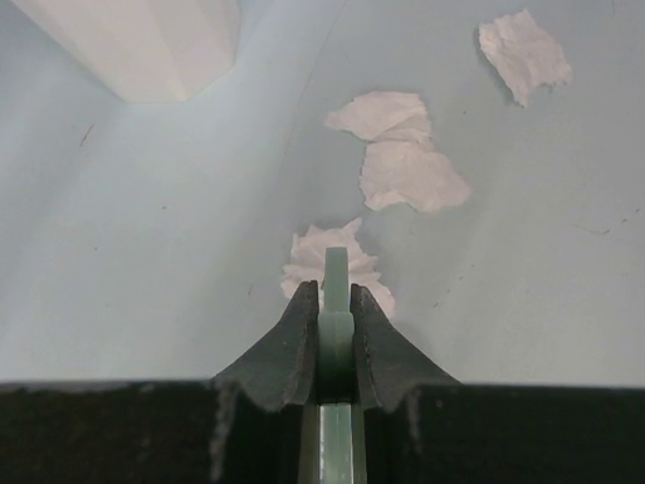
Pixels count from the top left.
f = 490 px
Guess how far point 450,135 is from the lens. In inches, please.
18in
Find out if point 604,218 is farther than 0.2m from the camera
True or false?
true
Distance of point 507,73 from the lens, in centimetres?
45cm
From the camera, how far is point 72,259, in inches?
18in
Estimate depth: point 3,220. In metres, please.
0.48m
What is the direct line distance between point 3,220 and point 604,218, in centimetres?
55cm
